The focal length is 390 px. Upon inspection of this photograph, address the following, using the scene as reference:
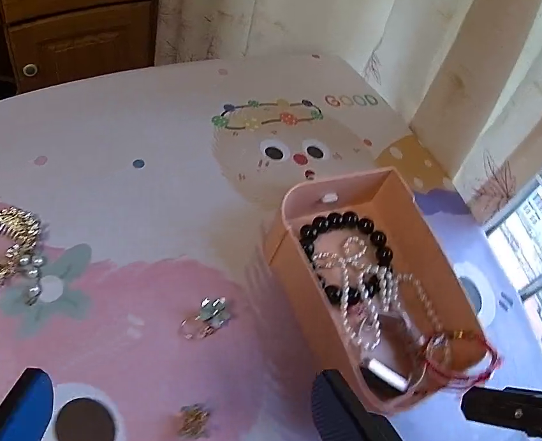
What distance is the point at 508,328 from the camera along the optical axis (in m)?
0.342

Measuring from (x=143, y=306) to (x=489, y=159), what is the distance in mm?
374

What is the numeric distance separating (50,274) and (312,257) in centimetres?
20.3

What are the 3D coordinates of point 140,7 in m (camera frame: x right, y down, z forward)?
(-0.266, -0.500, 0.776)

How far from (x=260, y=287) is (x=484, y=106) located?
304mm

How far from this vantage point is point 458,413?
0.275 meters

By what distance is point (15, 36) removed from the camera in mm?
652

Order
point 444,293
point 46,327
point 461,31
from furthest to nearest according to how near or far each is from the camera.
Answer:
1. point 461,31
2. point 444,293
3. point 46,327

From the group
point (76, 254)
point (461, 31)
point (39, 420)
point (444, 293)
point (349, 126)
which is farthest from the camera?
point (349, 126)

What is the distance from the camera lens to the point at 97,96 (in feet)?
1.216

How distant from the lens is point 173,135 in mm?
360

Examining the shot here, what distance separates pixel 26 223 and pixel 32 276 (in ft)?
0.154

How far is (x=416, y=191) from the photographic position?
1.336 feet

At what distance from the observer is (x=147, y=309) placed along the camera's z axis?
0.256 m

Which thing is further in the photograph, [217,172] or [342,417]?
[217,172]

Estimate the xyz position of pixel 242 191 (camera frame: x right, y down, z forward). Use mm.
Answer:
(-24, -25, 340)

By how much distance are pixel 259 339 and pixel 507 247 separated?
0.473m

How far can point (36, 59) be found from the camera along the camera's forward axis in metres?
0.724

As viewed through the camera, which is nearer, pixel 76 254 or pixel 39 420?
pixel 39 420

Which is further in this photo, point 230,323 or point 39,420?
point 230,323

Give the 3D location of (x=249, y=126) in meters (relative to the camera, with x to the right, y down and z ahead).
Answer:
(-0.020, -0.096, 0.393)

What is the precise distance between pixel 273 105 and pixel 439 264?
24.0cm

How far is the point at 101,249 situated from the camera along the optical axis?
0.272 m
